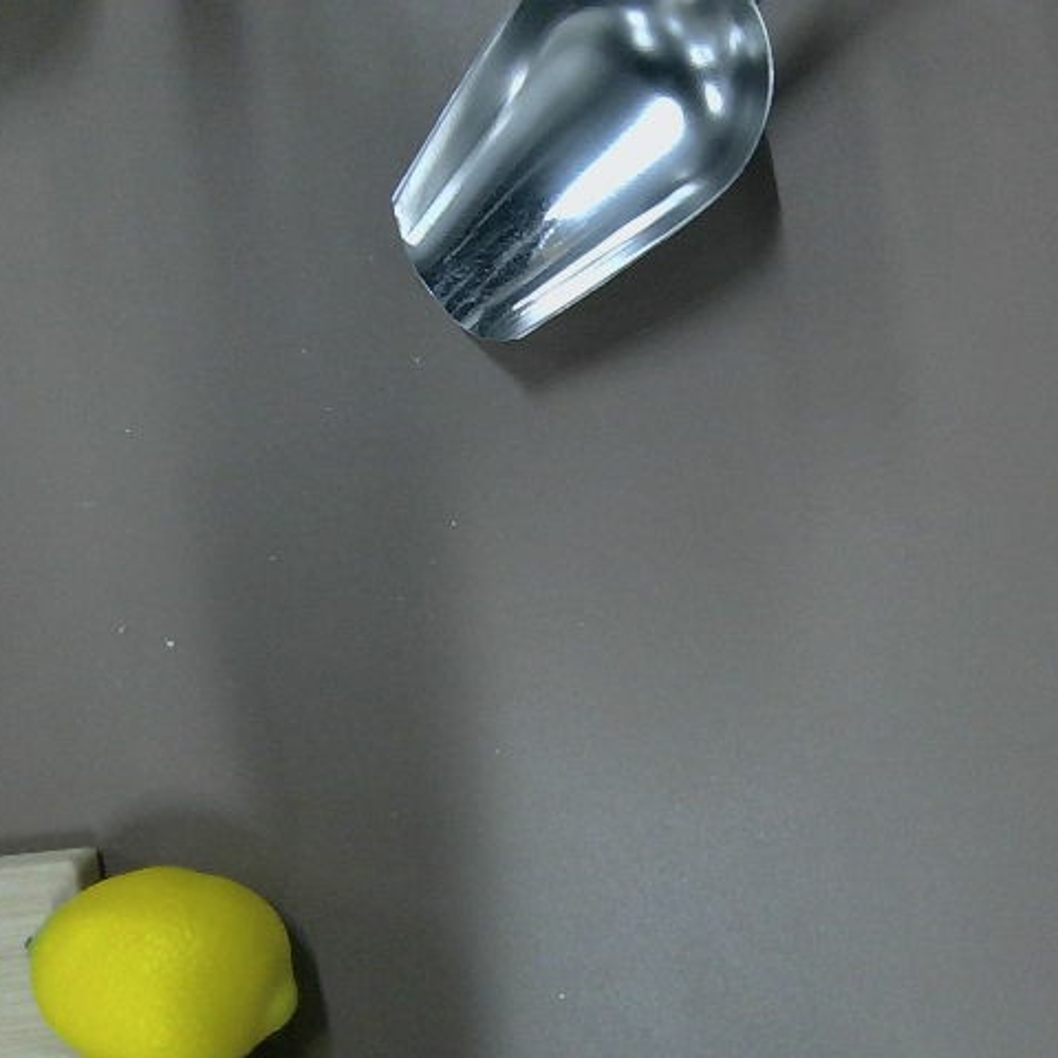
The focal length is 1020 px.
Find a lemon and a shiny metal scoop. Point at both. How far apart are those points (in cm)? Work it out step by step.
Lemon: at (164, 964), depth ≈ 33.3 cm
Shiny metal scoop: at (605, 120), depth ≈ 35.5 cm
Gap in the image plane ≈ 32.0 cm
Depth gap = 35.5 − 33.3 = 2.2 cm
Distance = √(gap in the image plane² + depth gap²) = √(32.0² + 2.2²) = 32.1 cm
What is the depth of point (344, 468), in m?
0.389
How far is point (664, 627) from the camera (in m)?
0.381
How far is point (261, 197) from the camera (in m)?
0.392
